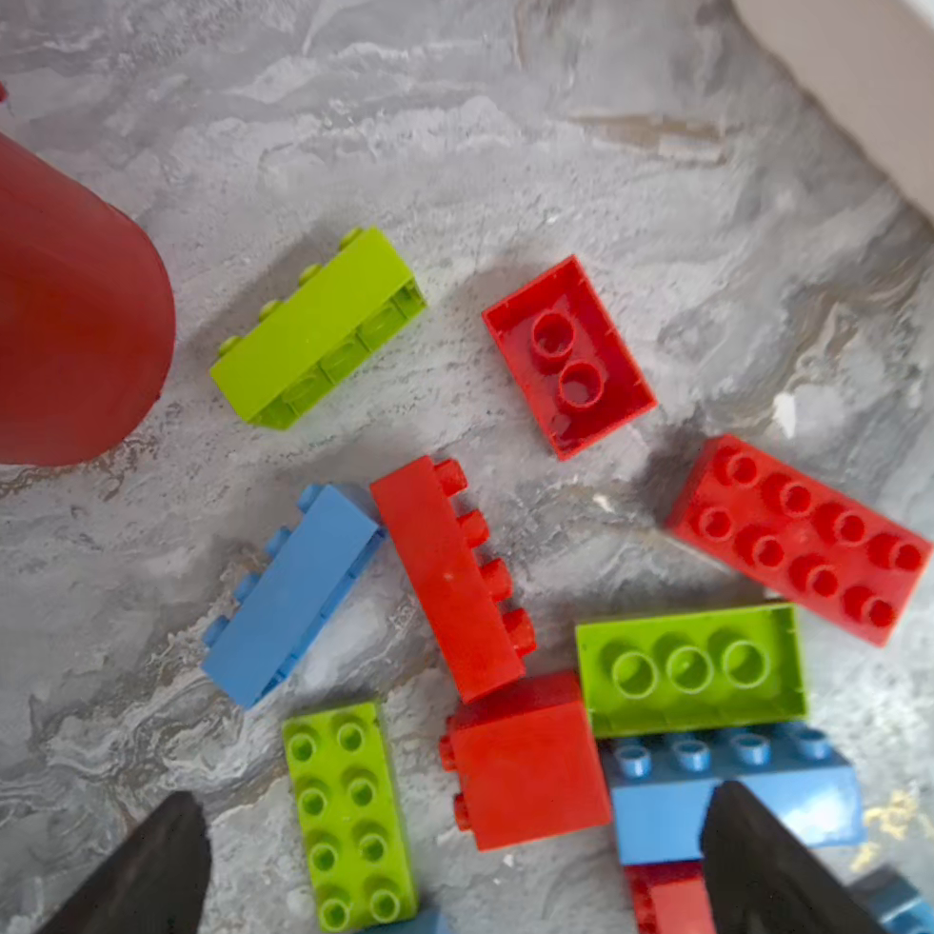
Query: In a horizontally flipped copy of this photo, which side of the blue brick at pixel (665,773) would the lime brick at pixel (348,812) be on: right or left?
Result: Right.
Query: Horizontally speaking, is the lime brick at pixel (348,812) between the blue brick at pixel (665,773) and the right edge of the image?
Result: No.
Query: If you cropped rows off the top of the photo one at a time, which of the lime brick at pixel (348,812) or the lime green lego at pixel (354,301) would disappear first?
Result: The lime green lego.
